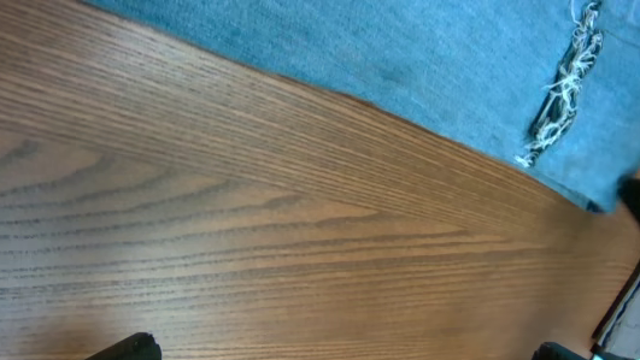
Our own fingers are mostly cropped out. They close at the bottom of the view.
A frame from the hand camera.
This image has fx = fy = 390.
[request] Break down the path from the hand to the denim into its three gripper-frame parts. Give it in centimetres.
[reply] About 7.2 cm to the right, 5.1 cm up and 22.3 cm forward.
